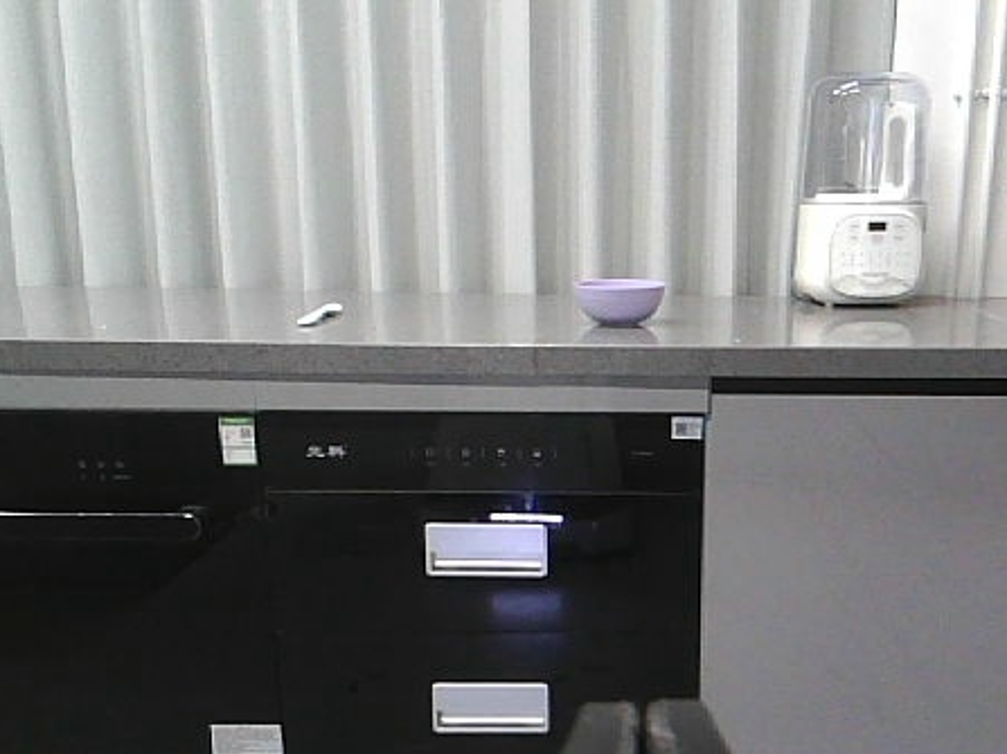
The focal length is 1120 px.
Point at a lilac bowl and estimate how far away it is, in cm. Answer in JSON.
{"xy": [618, 302], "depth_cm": 161.2}
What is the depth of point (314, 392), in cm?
143.6
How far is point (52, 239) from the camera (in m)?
2.038
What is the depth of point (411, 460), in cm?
143.4
